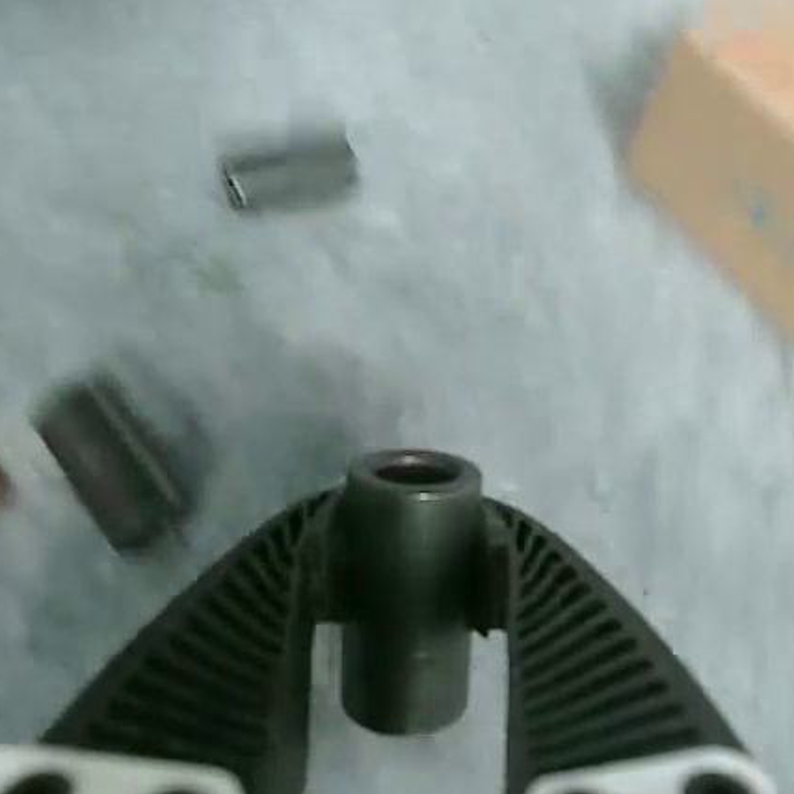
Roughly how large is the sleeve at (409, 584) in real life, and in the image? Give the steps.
Actual span ≈ 3.8 cm
Endpoints: (400, 451), (420, 733)
Span in the image = √((420 − 400)² + (733 − 451)²) = 283 px
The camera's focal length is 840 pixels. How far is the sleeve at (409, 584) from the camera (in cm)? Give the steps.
Distance from the camera = focal length × actual span / span in the image = 840 × 3.8 / 283 = 11.3 cm
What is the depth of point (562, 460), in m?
0.209
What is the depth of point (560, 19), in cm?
29.9
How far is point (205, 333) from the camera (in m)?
0.205
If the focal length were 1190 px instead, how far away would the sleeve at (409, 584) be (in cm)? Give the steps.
Distance from the camera = focal length × actual span / span in the image = 1190 × 3.8 / 283 = 16.0 cm
